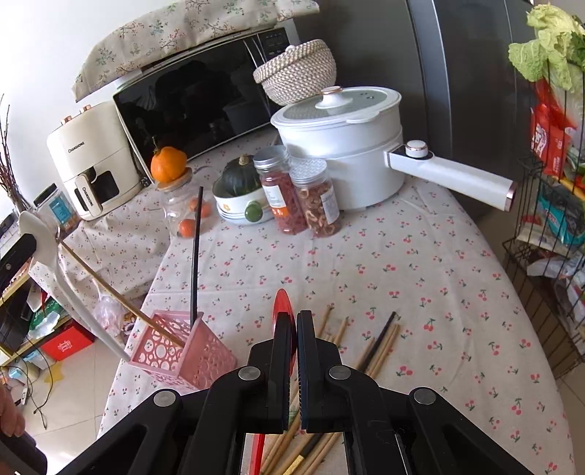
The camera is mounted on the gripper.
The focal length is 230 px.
1. depth check: the spot at pixel (x=117, y=223) vs the spot at pixel (x=192, y=378), which is farther
the spot at pixel (x=117, y=223)
2. Given the spot at pixel (x=502, y=171) and the spot at pixel (x=222, y=90), return the one closer to the camera.
the spot at pixel (x=222, y=90)
3. Judging from the image, how far is the spot at pixel (x=383, y=257) from the spot at pixel (x=222, y=90)?
530 mm
4. Depth estimate for the spot at pixel (x=511, y=300), please.
256 mm
5. How far off is the spot at pixel (x=383, y=257) from whoever took this picture?
383 mm
6. Could you tell me how far apart the spot at pixel (x=502, y=171) and the spot at pixel (x=416, y=35) really are?
577 mm
7. Tell me the distance between the camera and the spot at pixel (x=416, y=35).
404 mm
